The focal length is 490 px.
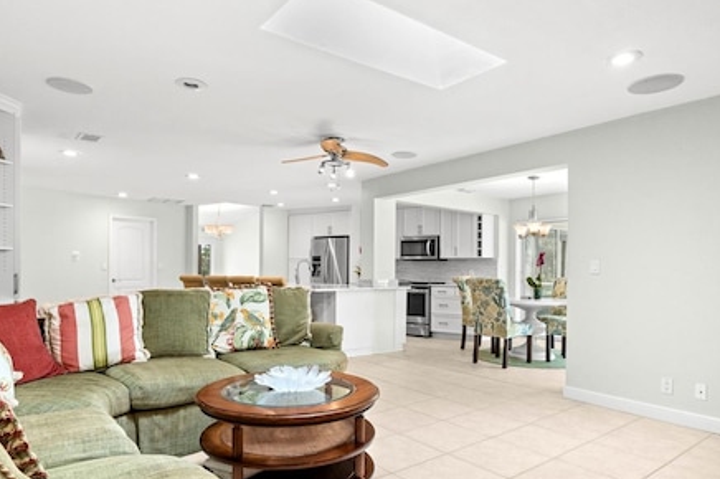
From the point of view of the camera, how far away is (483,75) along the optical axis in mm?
3036

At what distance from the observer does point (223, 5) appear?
7.64 feet

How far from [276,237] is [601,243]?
7.33 metres

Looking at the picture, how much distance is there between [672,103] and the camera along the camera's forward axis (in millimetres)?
3416

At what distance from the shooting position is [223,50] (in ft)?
9.11

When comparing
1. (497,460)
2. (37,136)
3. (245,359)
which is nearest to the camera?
(497,460)

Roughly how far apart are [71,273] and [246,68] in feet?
21.6

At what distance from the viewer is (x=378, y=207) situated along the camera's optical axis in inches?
248

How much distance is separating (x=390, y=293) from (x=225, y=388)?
13.5ft

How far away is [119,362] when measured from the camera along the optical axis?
281cm

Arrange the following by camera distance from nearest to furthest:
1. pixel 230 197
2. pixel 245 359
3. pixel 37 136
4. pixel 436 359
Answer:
pixel 245 359
pixel 37 136
pixel 436 359
pixel 230 197

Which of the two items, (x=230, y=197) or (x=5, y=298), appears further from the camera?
(x=230, y=197)

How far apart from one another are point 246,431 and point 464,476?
3.68ft

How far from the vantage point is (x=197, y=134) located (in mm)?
4493

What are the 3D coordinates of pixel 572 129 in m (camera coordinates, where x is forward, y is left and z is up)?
(4.06, -1.76, 0.90)

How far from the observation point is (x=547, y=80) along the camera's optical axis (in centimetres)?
309

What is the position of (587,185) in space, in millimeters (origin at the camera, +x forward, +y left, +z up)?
(3936, -1843, 424)

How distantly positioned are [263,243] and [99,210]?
2.95 meters

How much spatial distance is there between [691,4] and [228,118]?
308 cm

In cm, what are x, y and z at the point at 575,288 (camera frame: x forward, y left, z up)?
(395, -178, -41)

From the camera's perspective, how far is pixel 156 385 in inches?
99.5

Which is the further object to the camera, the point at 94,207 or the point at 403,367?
the point at 94,207
